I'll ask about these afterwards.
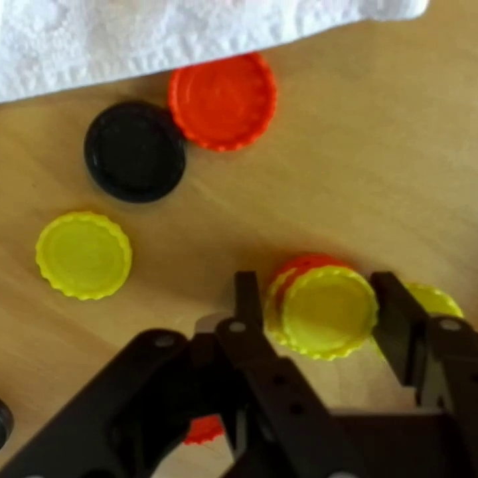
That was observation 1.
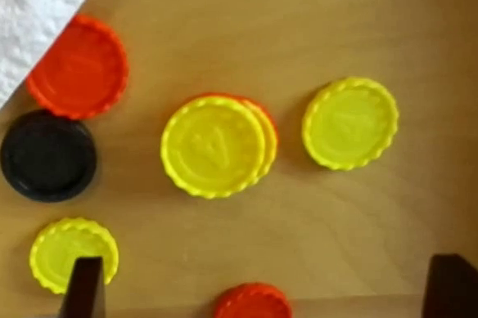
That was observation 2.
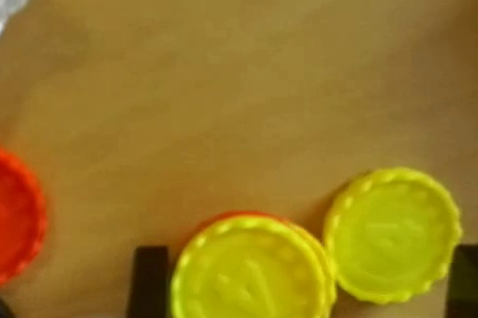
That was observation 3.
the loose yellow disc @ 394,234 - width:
31 millimeters
